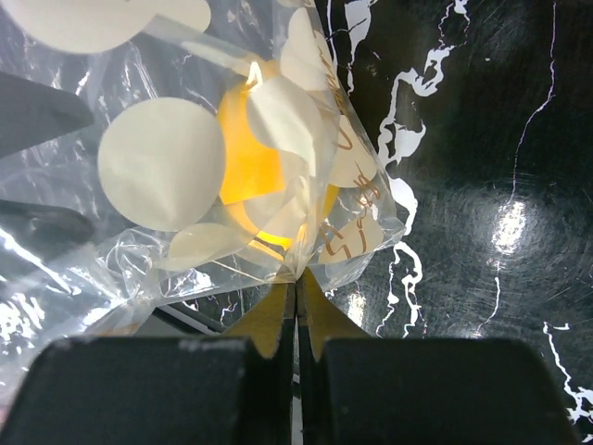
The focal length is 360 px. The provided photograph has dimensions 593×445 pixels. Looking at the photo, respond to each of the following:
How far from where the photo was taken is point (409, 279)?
214 millimetres

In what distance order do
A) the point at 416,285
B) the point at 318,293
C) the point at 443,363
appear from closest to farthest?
the point at 443,363 < the point at 318,293 < the point at 416,285

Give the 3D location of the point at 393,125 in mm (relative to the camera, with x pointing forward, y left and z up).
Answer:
(182, -47, 51)

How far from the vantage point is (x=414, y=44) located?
0.162 metres

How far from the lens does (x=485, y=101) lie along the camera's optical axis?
156 millimetres

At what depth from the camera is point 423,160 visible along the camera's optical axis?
0.181 meters

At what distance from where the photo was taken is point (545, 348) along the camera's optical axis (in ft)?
0.610

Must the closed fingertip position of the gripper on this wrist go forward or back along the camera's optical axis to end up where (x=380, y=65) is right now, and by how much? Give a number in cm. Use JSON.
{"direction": "forward", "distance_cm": 2.5}

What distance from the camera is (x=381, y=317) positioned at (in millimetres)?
238

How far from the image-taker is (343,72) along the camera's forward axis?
18.5 cm

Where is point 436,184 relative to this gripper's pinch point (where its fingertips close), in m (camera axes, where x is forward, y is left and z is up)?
(0.033, -0.071, 0.040)

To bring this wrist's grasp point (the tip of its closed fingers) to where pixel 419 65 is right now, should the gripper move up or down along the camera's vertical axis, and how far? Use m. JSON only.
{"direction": "up", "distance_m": 0.093}

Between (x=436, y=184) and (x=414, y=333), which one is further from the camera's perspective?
(x=414, y=333)

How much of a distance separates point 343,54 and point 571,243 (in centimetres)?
13.8

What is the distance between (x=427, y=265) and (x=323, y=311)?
0.413 feet

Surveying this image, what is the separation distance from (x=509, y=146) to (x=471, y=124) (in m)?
0.019

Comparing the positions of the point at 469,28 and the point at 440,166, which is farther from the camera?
the point at 440,166

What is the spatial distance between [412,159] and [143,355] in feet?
0.568

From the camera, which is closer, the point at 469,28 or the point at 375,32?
the point at 469,28

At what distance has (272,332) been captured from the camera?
0.267 ft

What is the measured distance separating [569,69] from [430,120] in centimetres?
5.4

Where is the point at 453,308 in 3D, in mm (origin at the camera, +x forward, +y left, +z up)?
(205, -87, -46)

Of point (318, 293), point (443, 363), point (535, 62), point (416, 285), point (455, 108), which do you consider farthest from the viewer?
point (416, 285)

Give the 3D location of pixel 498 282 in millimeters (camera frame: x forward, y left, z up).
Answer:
(185, -102, -29)

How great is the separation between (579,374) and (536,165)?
111 mm

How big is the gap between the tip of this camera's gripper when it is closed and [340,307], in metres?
0.115

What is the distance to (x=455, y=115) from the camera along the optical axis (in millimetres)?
165
